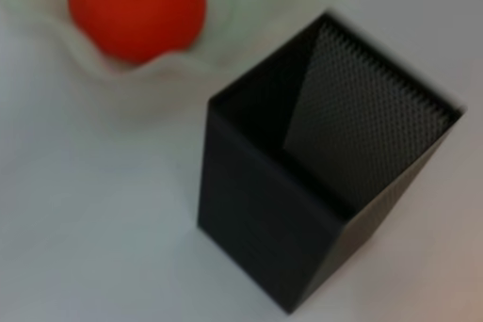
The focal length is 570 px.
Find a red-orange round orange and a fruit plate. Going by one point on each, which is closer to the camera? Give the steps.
Red-orange round orange: pixel (140, 14), depth: about 33.5 cm
Fruit plate: pixel (260, 6), depth: about 38.6 cm
Comparison: 33.5 < 38.6
Closer to the camera: red-orange round orange
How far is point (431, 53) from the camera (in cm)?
37.5
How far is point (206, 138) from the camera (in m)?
0.24
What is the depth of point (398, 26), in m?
0.39
